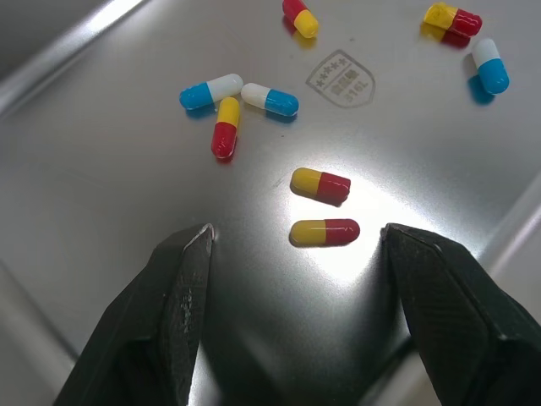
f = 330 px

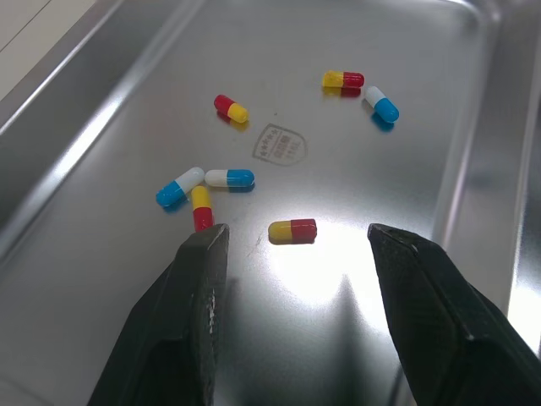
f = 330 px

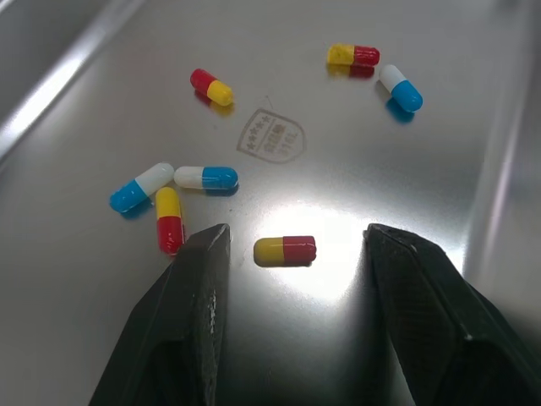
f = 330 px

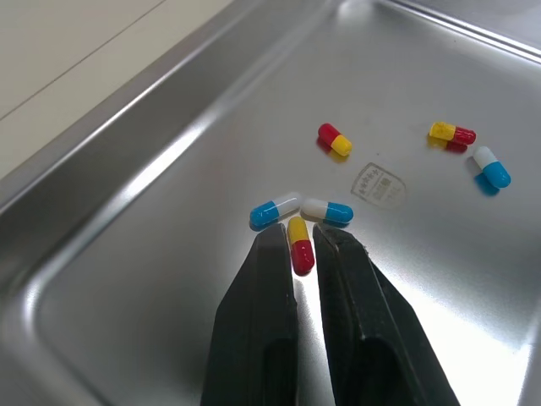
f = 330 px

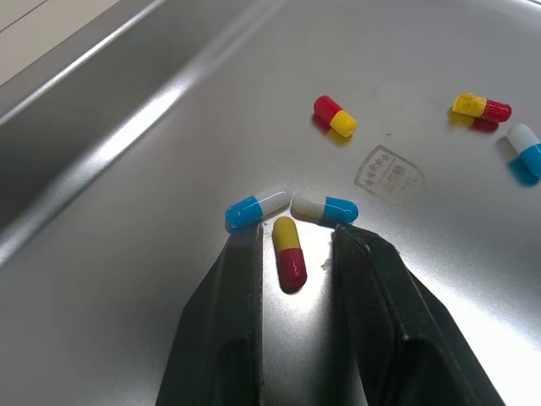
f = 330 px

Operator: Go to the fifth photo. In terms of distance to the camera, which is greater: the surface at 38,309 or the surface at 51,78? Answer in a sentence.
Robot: Between the surface at 51,78 and the surface at 38,309, the one that lies farther from the camera is the surface at 51,78.
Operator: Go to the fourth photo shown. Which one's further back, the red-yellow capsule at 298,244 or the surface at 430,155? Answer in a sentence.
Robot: Comparing how far the red-yellow capsule at 298,244 and the surface at 430,155 are from the camera, the farther is the surface at 430,155.
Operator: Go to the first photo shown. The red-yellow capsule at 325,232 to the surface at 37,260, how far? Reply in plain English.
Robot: Straight-line distance, the red-yellow capsule at 325,232 to the surface at 37,260: 0.093 meters.
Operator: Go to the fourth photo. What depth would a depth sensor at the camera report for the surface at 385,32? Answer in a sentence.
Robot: The depth at the surface at 385,32 is 0.201 meters.
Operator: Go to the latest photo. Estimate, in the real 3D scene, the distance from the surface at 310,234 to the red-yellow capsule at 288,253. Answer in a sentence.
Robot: The 3D distance between the surface at 310,234 and the red-yellow capsule at 288,253 comes to 0.012 meters.
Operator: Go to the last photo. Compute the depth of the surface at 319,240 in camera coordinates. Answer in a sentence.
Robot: The surface at 319,240 lies at roughly 0.105 meters from the camera.
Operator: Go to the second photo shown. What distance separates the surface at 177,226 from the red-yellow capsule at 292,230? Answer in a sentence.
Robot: In the real scene, the surface at 177,226 and the red-yellow capsule at 292,230 are separated by 0.047 meters, point to point.
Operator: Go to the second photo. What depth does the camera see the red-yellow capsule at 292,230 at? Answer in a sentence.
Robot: The red-yellow capsule at 292,230 has a depth from the camera of 0.128 meters.
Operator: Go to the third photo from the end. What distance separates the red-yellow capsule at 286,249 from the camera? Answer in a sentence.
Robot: The red-yellow capsule at 286,249 has a depth from the camera of 0.100 meters.
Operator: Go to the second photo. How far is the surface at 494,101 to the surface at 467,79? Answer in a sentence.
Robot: As the crow flies, the surface at 494,101 to the surface at 467,79 is 0.016 meters.
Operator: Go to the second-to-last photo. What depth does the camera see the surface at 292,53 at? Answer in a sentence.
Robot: The distance between the lens and the surface at 292,53 is 0.186 meters.
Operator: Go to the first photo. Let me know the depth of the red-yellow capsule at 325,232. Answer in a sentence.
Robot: From the lens, the red-yellow capsule at 325,232 is about 0.102 meters away.
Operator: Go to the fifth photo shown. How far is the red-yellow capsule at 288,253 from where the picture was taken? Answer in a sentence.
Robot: As far as I can tell, the red-yellow capsule at 288,253 is 0.098 meters from the camera.
